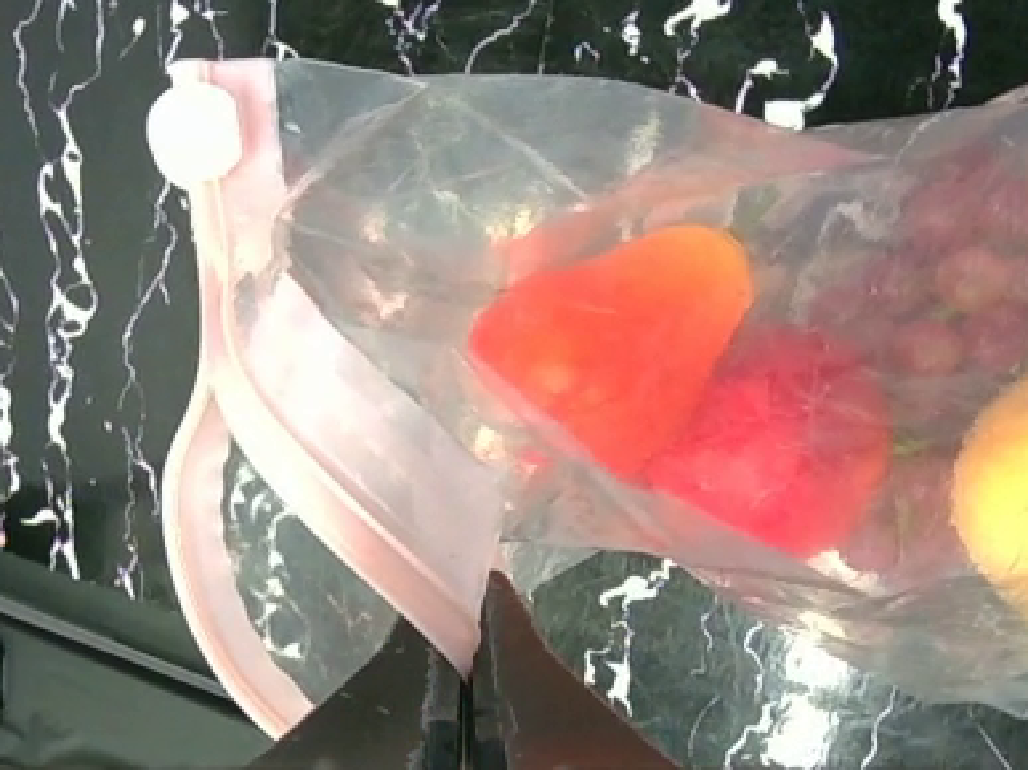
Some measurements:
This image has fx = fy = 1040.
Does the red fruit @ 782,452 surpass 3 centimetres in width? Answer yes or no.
Yes.

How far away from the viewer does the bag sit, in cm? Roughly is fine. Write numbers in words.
Thirty-three centimetres.

